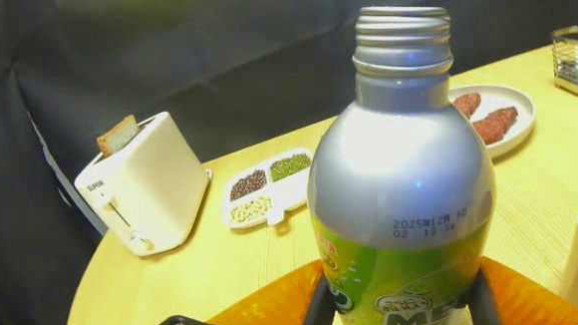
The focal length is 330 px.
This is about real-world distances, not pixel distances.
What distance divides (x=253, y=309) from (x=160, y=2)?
2.263 feet

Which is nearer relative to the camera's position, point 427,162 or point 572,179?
point 427,162

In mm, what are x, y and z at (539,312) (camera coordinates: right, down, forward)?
(75, 62, 73)

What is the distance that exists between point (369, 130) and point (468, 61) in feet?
2.27

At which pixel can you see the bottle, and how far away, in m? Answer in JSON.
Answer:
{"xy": [402, 189], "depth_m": 0.079}

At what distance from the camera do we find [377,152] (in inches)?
3.26

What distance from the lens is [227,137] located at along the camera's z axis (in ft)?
2.35

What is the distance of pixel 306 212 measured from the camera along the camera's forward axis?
41.6 cm

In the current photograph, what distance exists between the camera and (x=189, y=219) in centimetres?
48.3

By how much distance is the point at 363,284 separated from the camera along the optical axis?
3.94 inches

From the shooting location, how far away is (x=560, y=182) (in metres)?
0.25

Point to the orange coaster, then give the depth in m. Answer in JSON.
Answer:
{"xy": [529, 305], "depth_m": 0.079}

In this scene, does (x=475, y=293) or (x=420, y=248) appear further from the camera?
(x=475, y=293)

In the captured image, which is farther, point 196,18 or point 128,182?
point 196,18

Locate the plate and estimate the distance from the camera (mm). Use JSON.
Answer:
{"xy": [524, 123], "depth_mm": 339}

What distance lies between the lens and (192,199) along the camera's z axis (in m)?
0.52

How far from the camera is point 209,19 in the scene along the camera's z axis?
59.3 centimetres

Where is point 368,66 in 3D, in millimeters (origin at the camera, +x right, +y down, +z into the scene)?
(20, -29, 80)

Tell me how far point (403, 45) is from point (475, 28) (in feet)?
2.28

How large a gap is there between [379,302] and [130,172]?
37.1 cm
